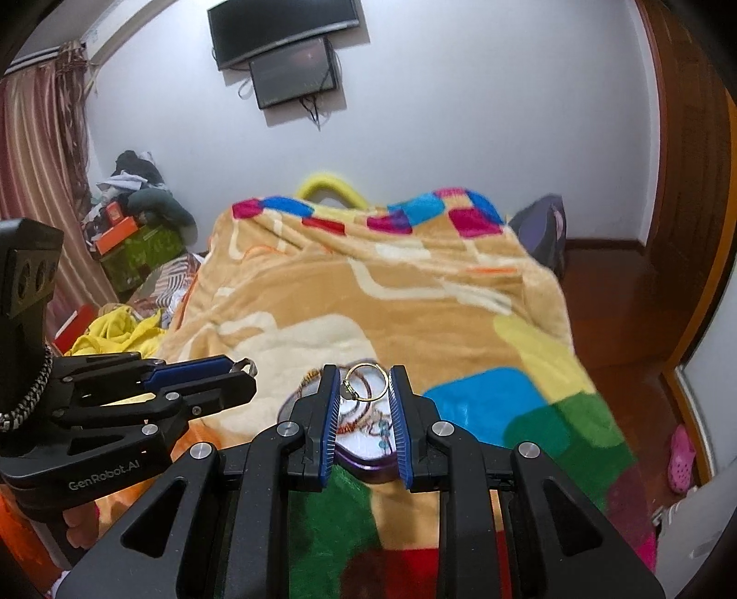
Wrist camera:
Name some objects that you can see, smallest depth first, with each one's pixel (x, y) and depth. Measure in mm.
1. purple round tray: [385, 469], 161 mm
2. colorful blanket: [436, 284], 369 mm

